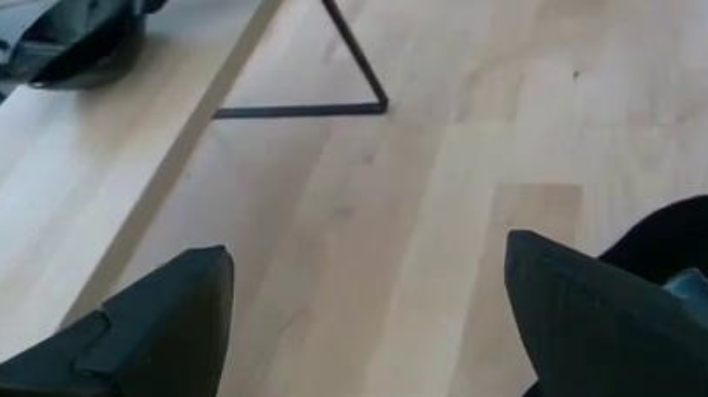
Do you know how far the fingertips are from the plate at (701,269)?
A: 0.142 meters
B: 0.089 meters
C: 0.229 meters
C
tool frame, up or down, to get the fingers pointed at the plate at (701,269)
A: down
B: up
A
